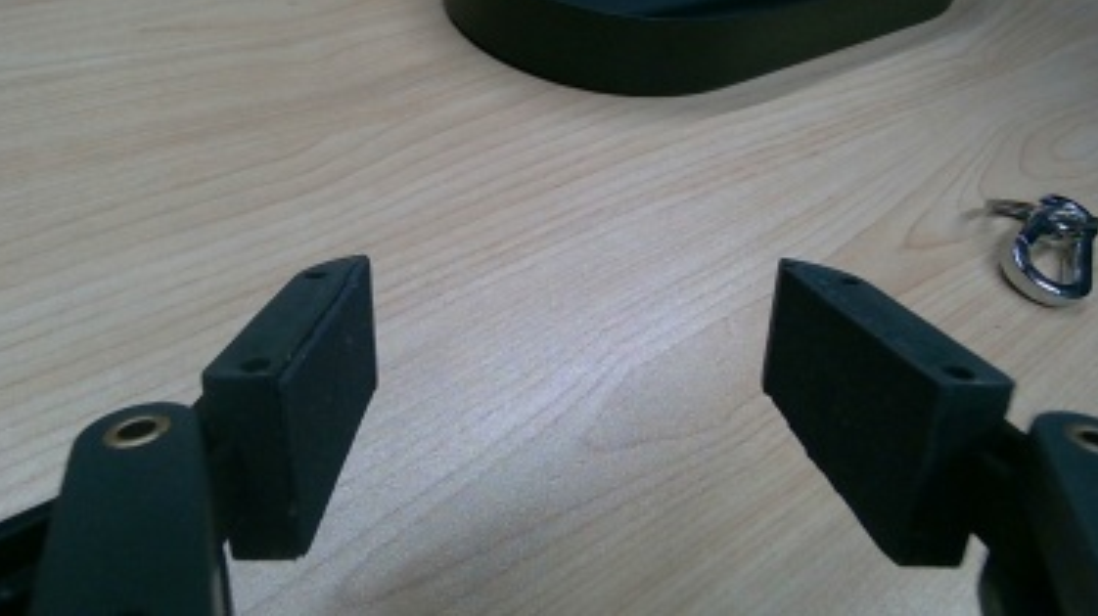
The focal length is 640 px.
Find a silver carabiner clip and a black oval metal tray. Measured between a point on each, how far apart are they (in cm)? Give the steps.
Silver carabiner clip: at (1061, 227), depth ~ 19.6 cm
Black oval metal tray: at (582, 16), depth ~ 22.2 cm
Offset in the image plane ~ 16.4 cm
Depth offset = 22.2 - 19.6 = 2.6 cm
Distance = sqrt(offset in the image plane**2 + depth offset**2) = sqrt(16.4**2 + 2.6**2) = 16.6 cm
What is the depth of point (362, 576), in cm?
12.1
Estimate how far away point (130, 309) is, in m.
0.157
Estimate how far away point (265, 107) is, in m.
0.218
